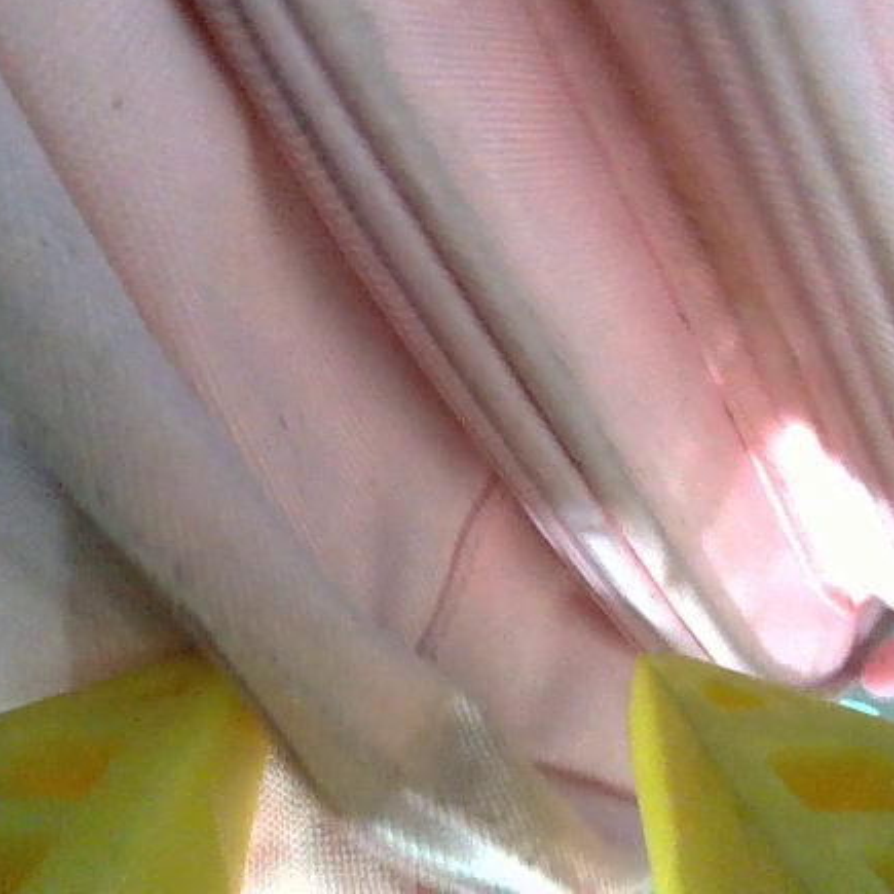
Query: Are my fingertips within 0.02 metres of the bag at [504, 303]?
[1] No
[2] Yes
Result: 1
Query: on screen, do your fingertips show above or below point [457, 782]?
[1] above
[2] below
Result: 1
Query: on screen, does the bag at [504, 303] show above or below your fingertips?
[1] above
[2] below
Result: 1
